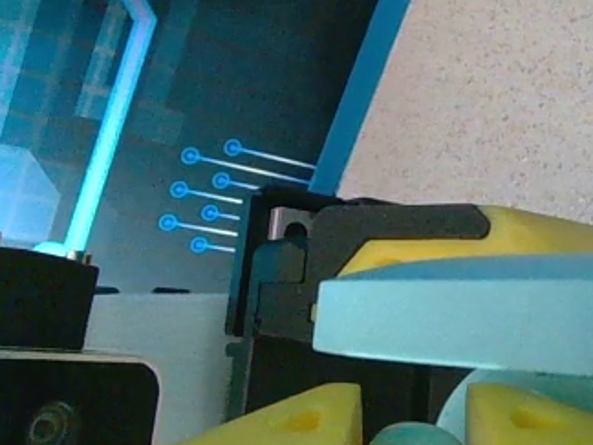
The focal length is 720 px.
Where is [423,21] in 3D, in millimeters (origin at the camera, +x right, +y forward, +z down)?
(116, 636, -184)

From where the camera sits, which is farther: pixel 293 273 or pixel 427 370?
pixel 427 370

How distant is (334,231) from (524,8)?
0.452m

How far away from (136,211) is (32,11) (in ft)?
0.689

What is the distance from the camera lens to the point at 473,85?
1.836ft

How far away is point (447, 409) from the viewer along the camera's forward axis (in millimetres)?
108

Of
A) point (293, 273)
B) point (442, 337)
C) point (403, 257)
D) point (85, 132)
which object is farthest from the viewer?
point (85, 132)

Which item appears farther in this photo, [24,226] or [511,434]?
[24,226]

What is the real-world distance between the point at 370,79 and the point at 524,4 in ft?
0.681

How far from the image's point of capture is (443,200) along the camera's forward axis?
57.0 cm

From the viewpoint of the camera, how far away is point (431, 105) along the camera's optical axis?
1.987 feet

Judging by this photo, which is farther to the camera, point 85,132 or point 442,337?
point 85,132

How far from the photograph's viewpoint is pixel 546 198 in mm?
471

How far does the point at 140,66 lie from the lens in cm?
68.0

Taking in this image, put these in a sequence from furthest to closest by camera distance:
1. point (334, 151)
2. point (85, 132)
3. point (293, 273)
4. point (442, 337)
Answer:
point (334, 151) → point (85, 132) → point (293, 273) → point (442, 337)

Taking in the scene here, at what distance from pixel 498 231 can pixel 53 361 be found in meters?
0.074

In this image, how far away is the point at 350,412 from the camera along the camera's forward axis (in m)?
0.083

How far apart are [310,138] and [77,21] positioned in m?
0.257

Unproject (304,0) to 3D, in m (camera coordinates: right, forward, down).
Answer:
(0.008, 0.707, -0.221)

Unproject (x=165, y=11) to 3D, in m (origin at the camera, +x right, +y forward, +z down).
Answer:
(-0.119, 0.667, -0.194)

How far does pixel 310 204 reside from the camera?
171 mm

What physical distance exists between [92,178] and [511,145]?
400 millimetres

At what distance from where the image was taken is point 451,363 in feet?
0.213
